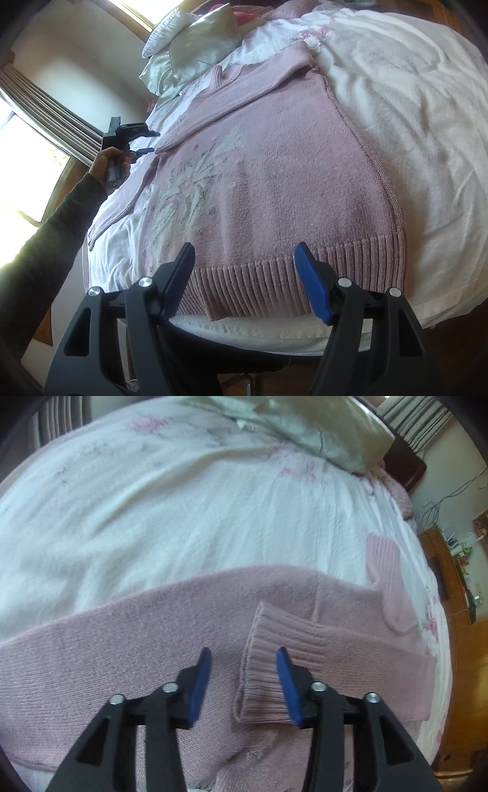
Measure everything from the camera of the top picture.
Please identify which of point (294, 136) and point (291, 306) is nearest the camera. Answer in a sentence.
Point (291, 306) is closest.
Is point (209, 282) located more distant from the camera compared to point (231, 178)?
no
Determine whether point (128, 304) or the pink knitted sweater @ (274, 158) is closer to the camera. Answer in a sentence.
Point (128, 304) is closer to the camera.
